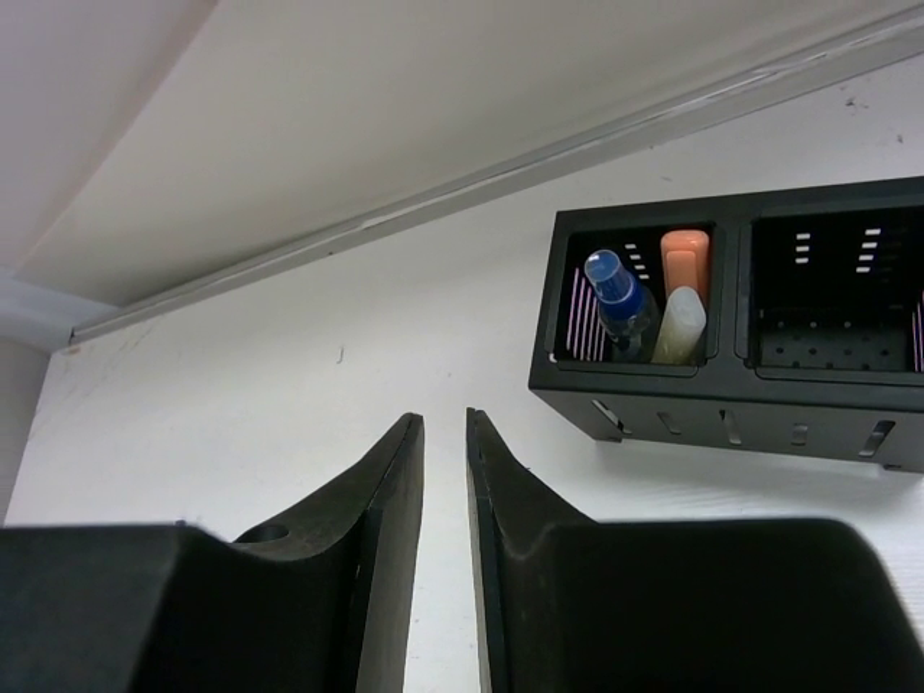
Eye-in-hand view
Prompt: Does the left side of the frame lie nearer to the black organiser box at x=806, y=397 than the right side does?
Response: No

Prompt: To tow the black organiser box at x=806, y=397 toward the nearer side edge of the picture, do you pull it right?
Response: Yes

